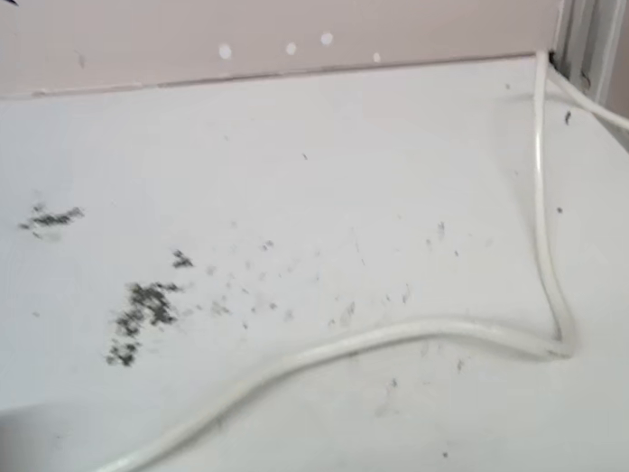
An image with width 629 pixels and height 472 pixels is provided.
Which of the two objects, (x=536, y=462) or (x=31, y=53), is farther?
(x=31, y=53)

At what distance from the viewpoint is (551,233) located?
30.3cm

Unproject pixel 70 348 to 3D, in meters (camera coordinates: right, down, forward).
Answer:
(-0.097, 0.044, 0.271)

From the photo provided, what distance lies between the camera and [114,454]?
23.1 centimetres

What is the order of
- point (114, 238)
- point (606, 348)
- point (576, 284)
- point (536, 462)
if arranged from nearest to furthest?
point (536, 462) → point (606, 348) → point (576, 284) → point (114, 238)

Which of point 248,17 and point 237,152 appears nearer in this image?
point 237,152

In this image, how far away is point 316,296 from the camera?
0.282 m

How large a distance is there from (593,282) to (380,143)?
0.520ft

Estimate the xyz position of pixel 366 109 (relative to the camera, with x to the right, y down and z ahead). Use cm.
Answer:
(3.9, -8.0, 41.3)

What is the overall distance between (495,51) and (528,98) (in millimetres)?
111

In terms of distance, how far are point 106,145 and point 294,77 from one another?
5.50 inches

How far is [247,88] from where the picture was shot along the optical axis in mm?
447

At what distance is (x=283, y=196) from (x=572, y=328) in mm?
168

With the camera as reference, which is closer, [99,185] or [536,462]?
[536,462]

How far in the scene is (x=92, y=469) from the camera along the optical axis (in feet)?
0.733

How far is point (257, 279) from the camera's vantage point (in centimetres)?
29.4

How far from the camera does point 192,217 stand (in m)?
0.334

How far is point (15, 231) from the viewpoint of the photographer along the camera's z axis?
33.5cm

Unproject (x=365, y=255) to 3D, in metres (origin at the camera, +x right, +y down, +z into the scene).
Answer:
(0.027, 0.009, 0.300)

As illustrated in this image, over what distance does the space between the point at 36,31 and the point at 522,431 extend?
0.425 meters

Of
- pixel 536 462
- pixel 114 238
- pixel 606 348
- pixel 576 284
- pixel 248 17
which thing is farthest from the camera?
pixel 248 17

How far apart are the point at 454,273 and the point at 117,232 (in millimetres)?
171

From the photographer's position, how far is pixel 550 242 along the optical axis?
29.6 cm
